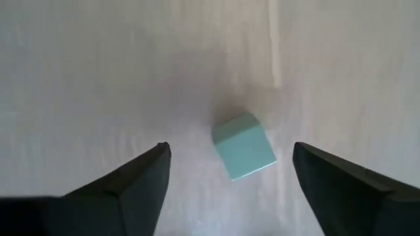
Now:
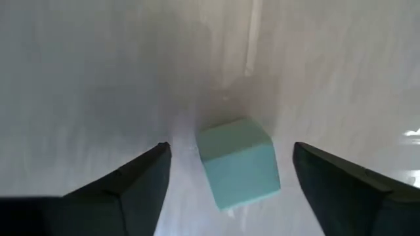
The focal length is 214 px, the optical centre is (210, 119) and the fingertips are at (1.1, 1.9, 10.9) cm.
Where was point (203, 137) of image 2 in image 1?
[215, 130]
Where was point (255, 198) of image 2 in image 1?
[258, 168]
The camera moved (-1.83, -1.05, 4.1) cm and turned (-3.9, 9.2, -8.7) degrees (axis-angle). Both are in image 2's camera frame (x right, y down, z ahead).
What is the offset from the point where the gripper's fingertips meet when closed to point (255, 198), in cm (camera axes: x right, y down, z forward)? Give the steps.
In image 1: (258, 168)
Lens distortion: small
Without the rotation = (258, 168) rotated by (3.9, -9.2, 8.7) degrees = (216, 156)
Parallax in y = 156 − 198 = -42 px
Pixels from centre = 156 − 119 = 37 px
Depth = (focal length × move down − pixels from centre × move ahead) / parallax = (214 × (-1.05) − 37 × 4.1) / (-42) = (-224.7 − 151.7) / (-42) = -376.4 / (-42) = 9.0 cm
Right of the camera = (x − centre x) × depth / focal length = (255 − 210) × 9.0 / 214 = 1.9 cm
Down from the camera = (y − centre y) × depth / focal length = (198 − 119) × 9.0 / 214 = 3.3 cm
From the fingertips = (right, down, depth) − fingertips = (1.9, 3.3, 9.0) − (1.1, 1.9, 10.9) = (0.8, 1.4, -1.9) cm
If I closed now, would that point be between the fingertips? yes
